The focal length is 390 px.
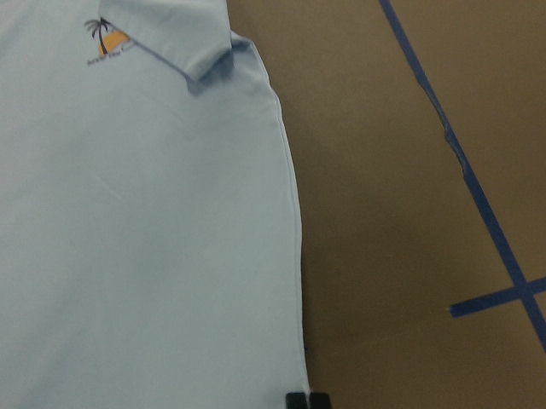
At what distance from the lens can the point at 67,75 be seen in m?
0.426

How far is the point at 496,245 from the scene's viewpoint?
0.319 m

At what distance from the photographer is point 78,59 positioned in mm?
433

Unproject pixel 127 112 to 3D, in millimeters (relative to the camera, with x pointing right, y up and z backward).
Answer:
(-149, 92, -402)

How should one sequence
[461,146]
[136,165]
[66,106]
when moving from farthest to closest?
1. [66,106]
2. [136,165]
3. [461,146]

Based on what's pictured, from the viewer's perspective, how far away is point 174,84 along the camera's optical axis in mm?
414

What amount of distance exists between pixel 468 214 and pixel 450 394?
142mm

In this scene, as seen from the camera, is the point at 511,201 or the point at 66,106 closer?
the point at 511,201

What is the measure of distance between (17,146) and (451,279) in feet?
1.413

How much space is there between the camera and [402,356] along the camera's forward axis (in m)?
0.304

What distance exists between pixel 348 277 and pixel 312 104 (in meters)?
0.171

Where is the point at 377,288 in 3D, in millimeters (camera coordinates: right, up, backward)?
(84, -70, -322)

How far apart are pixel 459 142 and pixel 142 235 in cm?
29.3

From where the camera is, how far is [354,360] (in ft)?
1.009

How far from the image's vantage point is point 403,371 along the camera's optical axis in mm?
300

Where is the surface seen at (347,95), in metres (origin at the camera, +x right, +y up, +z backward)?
(0.072, 0.106, -0.384)

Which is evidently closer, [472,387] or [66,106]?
[472,387]

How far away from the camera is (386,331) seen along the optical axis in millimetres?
311

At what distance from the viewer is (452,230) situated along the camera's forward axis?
0.328 m

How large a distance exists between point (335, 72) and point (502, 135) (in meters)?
0.164

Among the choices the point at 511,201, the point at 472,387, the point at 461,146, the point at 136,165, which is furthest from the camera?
the point at 136,165

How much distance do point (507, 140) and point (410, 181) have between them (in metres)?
0.092

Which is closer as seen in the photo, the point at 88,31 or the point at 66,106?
the point at 66,106
